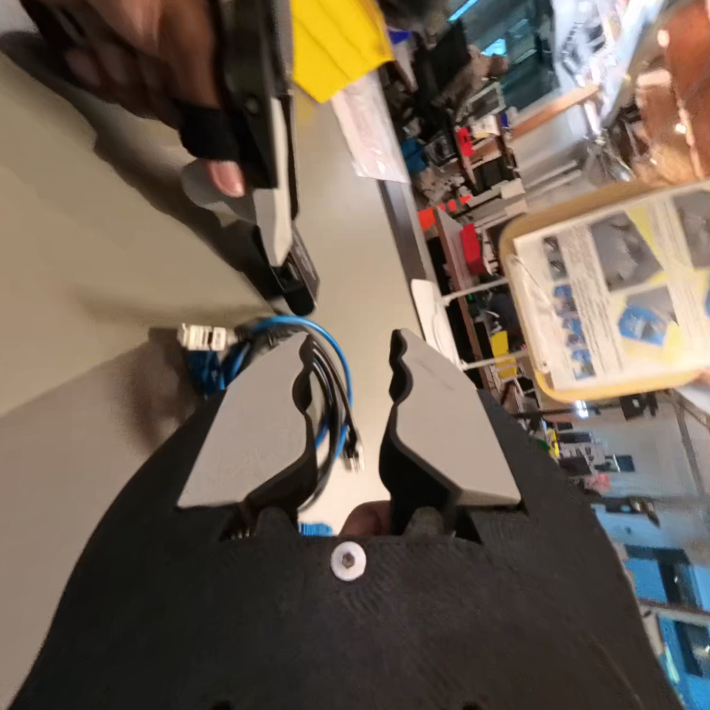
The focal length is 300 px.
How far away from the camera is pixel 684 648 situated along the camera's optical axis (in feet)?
13.784

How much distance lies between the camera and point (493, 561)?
50 mm

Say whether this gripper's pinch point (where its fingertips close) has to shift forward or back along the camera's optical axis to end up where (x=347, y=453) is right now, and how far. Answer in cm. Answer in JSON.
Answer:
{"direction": "forward", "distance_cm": 13.8}

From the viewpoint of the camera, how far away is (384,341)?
0.399 m

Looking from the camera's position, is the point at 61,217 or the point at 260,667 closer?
the point at 260,667

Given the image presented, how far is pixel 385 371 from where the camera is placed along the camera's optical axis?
0.383 m

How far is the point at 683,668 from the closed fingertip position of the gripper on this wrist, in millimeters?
7417

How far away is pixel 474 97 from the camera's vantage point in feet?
10.125

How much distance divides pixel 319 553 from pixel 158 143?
261 mm

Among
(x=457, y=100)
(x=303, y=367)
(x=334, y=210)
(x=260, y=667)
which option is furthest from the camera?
(x=457, y=100)

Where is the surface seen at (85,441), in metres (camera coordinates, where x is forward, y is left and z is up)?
(0.135, 0.122, -0.039)

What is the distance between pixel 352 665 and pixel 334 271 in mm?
328

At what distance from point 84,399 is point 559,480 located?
7.34 inches

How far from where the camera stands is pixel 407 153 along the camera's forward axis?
3.598 metres

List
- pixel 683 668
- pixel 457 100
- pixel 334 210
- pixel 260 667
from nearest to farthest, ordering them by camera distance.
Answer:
pixel 260 667 < pixel 334 210 < pixel 457 100 < pixel 683 668

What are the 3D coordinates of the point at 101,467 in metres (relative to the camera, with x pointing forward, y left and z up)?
(0.138, 0.117, -0.052)

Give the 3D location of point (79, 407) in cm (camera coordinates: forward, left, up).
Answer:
(13.6, 12.6, -2.4)

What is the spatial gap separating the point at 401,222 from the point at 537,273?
0.263 meters

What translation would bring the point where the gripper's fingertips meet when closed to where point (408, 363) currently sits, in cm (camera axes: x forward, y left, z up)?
(-4.0, -2.0, -1.2)

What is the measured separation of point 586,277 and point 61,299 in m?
0.656

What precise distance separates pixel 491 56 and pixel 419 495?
4463mm

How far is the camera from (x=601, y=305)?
503 mm

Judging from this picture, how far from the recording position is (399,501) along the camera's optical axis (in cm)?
7.7

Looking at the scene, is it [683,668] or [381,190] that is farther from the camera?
[683,668]

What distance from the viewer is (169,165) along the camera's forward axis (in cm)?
20.2

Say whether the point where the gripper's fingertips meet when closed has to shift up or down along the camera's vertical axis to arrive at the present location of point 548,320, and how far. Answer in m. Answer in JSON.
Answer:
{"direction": "up", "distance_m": 0.052}

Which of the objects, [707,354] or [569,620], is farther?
[707,354]
